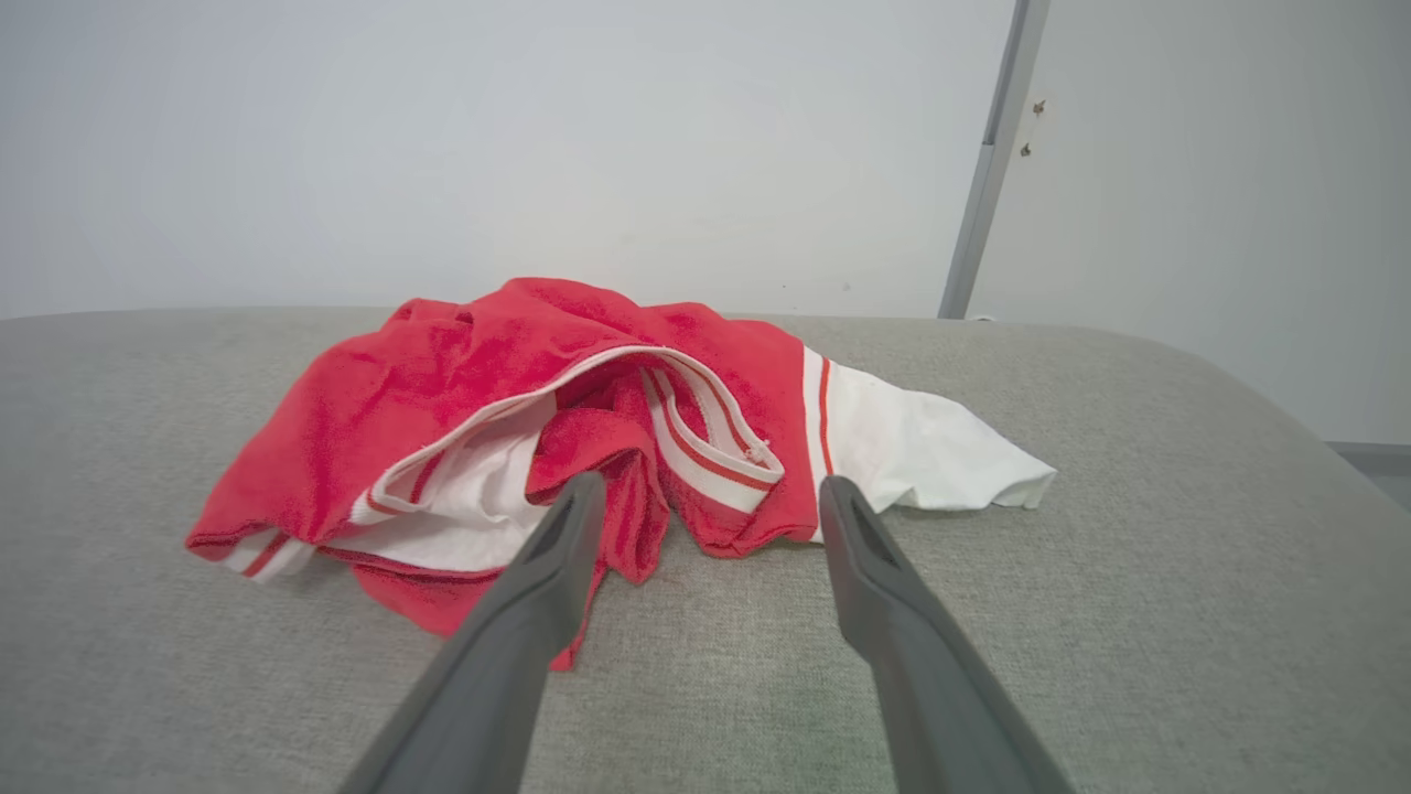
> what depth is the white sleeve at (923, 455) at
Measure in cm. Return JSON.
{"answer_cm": 20.7}
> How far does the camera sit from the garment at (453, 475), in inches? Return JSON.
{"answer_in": 6.5}
